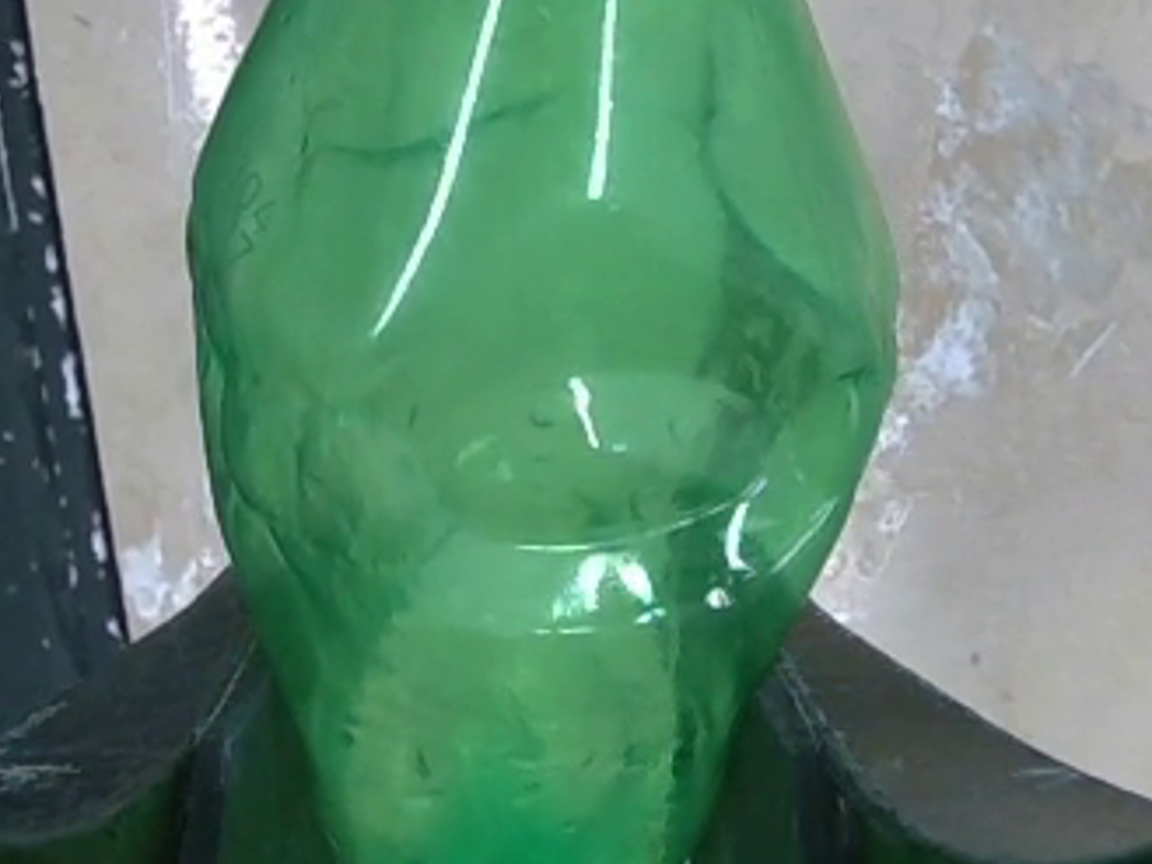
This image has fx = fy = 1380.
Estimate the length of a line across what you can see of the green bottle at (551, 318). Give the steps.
Physical size ≈ 4.8 cm
Edges: (197, 318), (891, 318)
Size in pixels = 891 - 197 = 694 px
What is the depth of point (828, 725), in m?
0.089
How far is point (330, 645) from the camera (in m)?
0.091
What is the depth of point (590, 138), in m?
0.081
